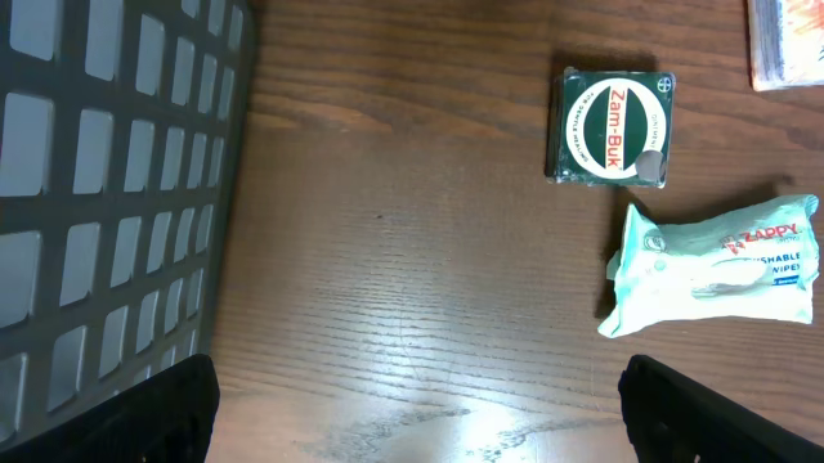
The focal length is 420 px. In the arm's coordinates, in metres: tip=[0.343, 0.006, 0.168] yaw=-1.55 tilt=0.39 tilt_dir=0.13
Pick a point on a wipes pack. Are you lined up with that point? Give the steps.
Wipes pack: at (728, 265)
Where the gripper would land: (425, 265)
Offset right in the image: about 0.165 m
Offset up in the image: about 0.009 m
Image right, in the arm's axes = (cos(yaw), sin(yaw)) = (cos(-1.55), sin(-1.55)) = (0.021, -1.000)
Image up, in the arm's axes = (-sin(yaw), cos(yaw)) = (1.000, 0.021)
Move = offset right * image right + offset up * image up = 0.165 * (0.021, -1.000) + 0.009 * (1.000, 0.021) = (0.012, -0.165) m
Goal = tip + move = (0.343, 0.006) + (0.012, -0.165) = (0.355, -0.159) m
Distance to move = sqrt(0.012^2 + (-0.165)^2) = 0.165 m
Lined up (within 0.02 m)? 0.165 >= 0.02, so no
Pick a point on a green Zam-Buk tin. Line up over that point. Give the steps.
Green Zam-Buk tin: at (610, 124)
Where the gripper would land: (425, 265)
Offset right in the image: about 0.103 m
Offset up in the image: about 0.085 m
Image right, in the arm's axes = (cos(yaw), sin(yaw)) = (cos(-1.55), sin(-1.55)) = (0.021, -1.000)
Image up, in the arm's axes = (-sin(yaw), cos(yaw)) = (1.000, 0.021)
Move = offset right * image right + offset up * image up = 0.103 * (0.021, -1.000) + 0.085 * (1.000, 0.021) = (0.087, -0.101) m
Goal = tip + move = (0.343, 0.006) + (0.087, -0.101) = (0.430, -0.095) m
Distance to move = sqrt(0.087^2 + (-0.101)^2) = 0.133 m
Lined up already (within 0.02 m)? 0.133 >= 0.02, so no
